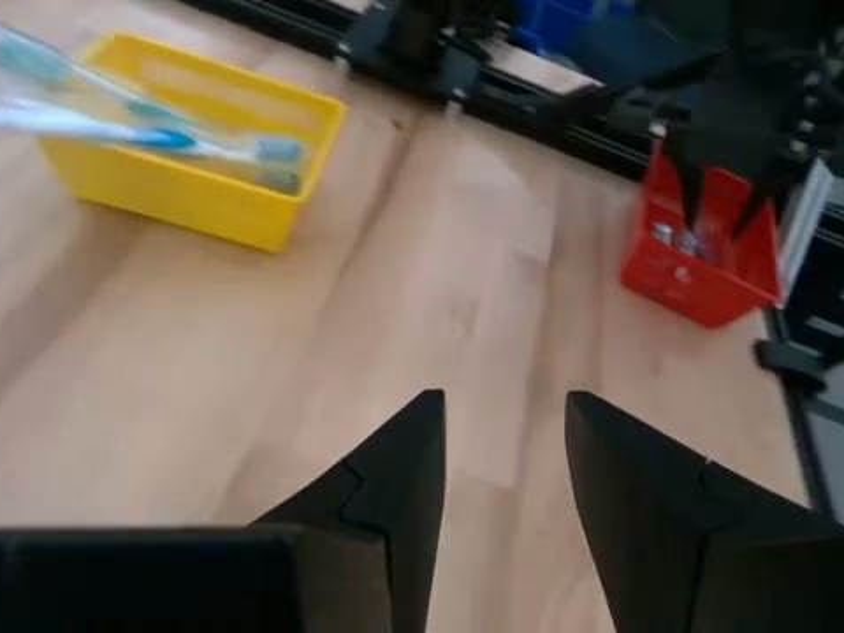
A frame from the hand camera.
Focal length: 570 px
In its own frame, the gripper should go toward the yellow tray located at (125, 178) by 0.194 m to the left and 0.023 m up.
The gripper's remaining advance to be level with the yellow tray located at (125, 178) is 0.224 m.
